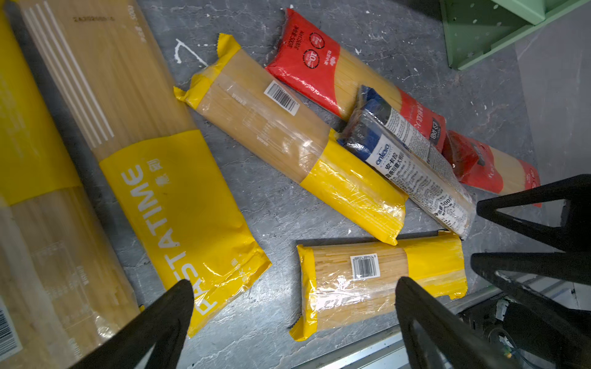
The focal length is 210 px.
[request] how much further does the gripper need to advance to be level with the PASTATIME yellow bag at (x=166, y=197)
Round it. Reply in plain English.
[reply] The gripper's remaining advance to be level with the PASTATIME yellow bag at (x=166, y=197) is 8 cm.
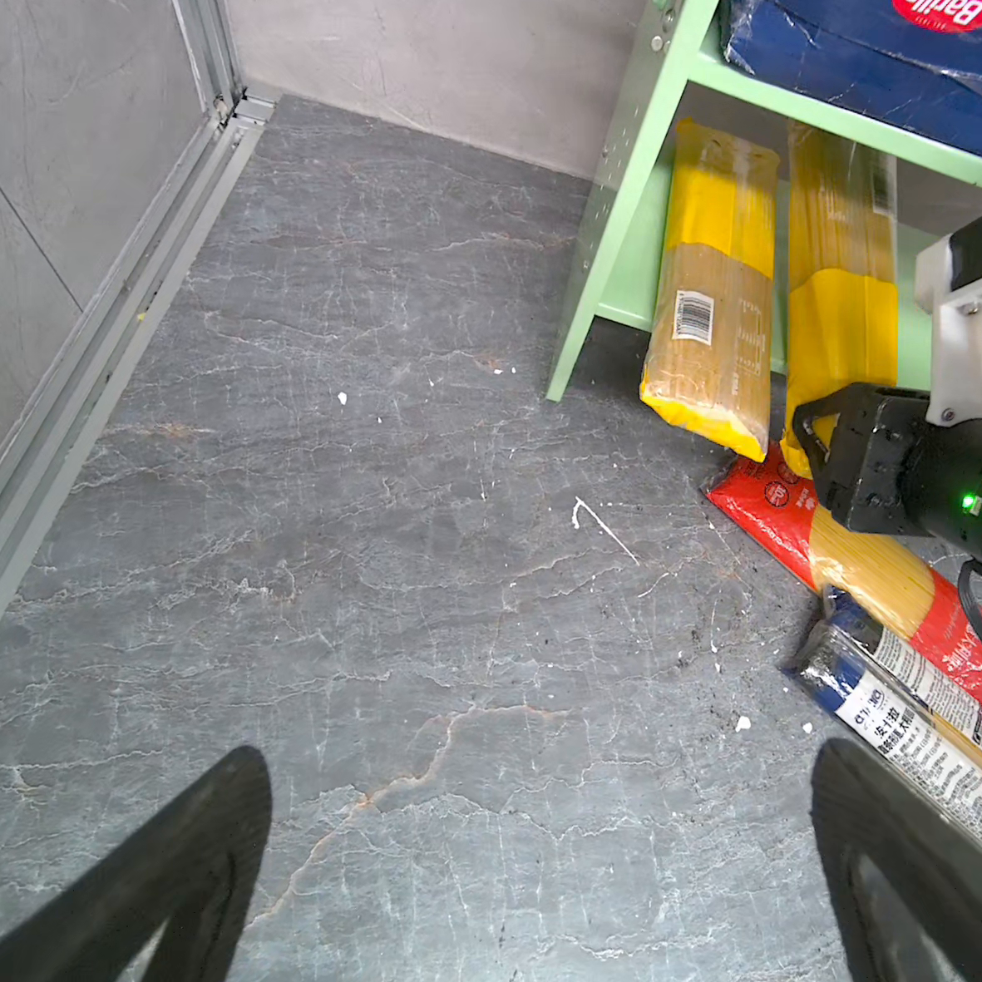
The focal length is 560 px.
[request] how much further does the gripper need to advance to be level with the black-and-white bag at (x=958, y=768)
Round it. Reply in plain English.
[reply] The gripper's remaining advance to be level with the black-and-white bag at (x=958, y=768) is 20 cm.
